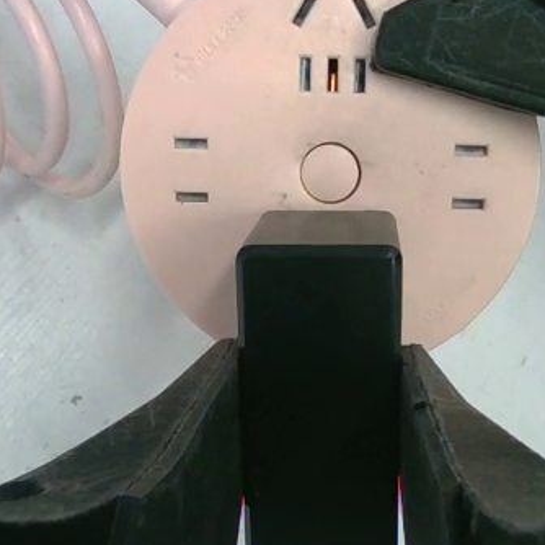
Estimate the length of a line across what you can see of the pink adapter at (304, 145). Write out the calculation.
True size ≈ 9.8 cm
Opposite edges: (123, 137), (539, 156)
Size in pixels = √((539 - 123)² + (156 - 137)²) = 416 px
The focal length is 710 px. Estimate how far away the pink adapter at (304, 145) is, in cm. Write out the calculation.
Distance from the camera = focal length × true size / size in pixels = 710 × 9.8 / 416 = 16.7 cm
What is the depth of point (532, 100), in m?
0.151
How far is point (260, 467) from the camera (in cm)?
13.2
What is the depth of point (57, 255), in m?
0.286
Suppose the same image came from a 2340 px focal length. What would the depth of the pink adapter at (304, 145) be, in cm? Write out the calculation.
Distance from the camera = focal length × true size / size in pixels = 2340 × 9.8 / 416 = 55.1 cm
